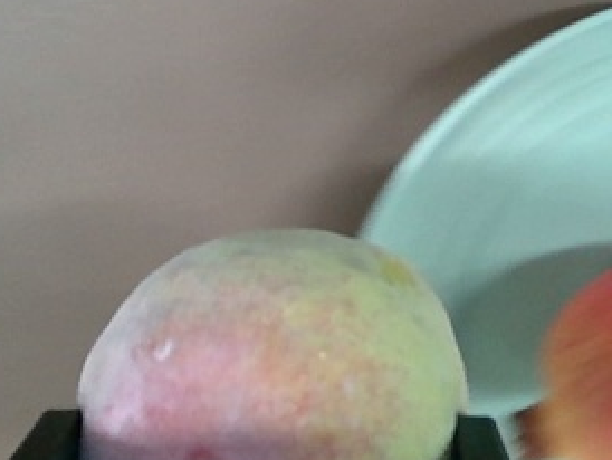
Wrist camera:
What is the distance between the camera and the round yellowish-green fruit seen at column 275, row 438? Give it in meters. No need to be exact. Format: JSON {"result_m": 0.15}
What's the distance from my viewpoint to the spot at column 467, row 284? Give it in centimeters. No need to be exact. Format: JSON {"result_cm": 27}
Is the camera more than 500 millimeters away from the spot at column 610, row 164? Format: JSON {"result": false}
